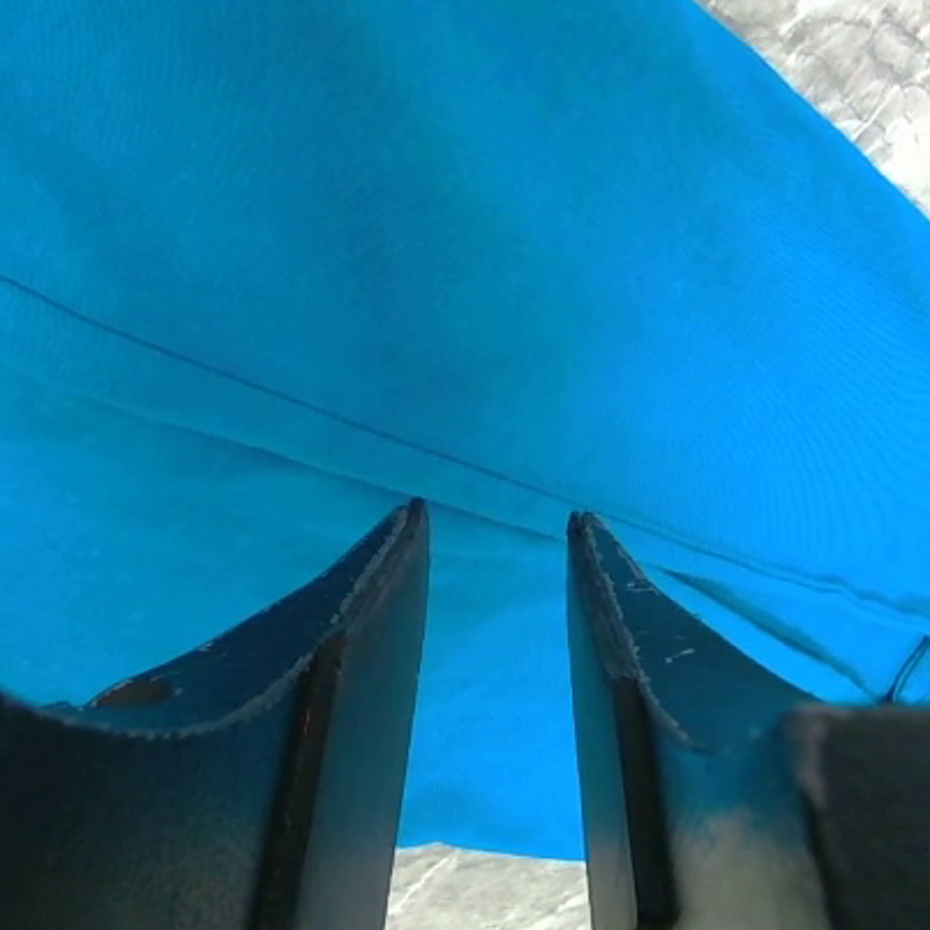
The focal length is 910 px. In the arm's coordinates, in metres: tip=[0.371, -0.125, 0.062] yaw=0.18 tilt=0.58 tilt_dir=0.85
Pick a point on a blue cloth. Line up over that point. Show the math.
Blue cloth: at (255, 201)
Going straight down, the gripper lands at: (397, 396)
Error right in the picture ≈ -0.023 m
Error up in the picture ≈ 0.044 m
Picture right, in the arm's axes = (cos(yaw), sin(yaw)) = (cos(0.18), sin(0.18)) = (0.984, 0.179)
Picture up, in the arm's axes = (-sin(yaw), cos(yaw)) = (-0.179, 0.984)
Move = error right × picture right + error up × picture up = -0.023 × (0.984, 0.179) + 0.044 × (-0.179, 0.984) = (-0.031, 0.039) m
New position = tip + move = (0.371, -0.125) + (-0.031, 0.039) = (0.340, -0.086) m
Distance to move = √((-0.031)² + 0.039²) = 0.050 m
Lined up to begin with (within 0.02 m)? 0.050 ≥ 0.02, so no
